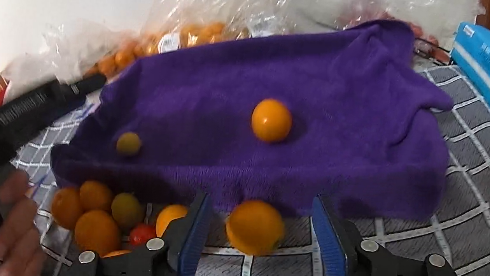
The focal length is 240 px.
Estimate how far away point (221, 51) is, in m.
0.293
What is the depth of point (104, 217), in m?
0.142
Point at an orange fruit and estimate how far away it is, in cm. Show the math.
Position in the image: (256, 227)
Endpoints: (232, 210), (277, 247)
Span in pixels = √((277 − 232)² + (247 − 210)²) = 58 px
Physical span ≈ 3.3 cm
Depth = focal length × physical span ÷ span in pixels = 240 × 3.3 ÷ 58 = 13.7 cm
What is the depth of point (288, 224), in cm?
14.8
